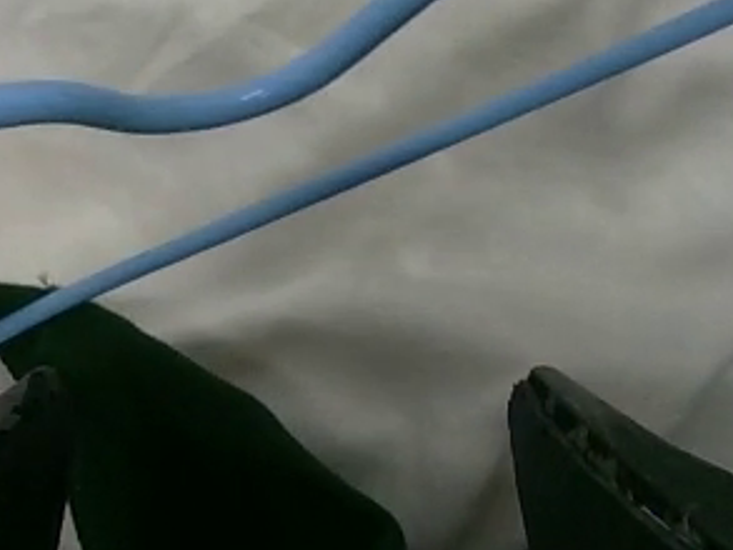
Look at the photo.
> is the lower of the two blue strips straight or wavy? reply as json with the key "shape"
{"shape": "straight"}
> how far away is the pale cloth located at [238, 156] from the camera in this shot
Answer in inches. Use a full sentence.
The distance between the camera and the pale cloth located at [238, 156] comes out to 7.5 inches.
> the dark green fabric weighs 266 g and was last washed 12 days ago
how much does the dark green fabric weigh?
266 g
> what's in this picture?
two blue, tube-like strips stretch over a pale, wrinkled cloth, with a dark green piece of fabric at the lower left and dark gripper fingers at the bottom edges.
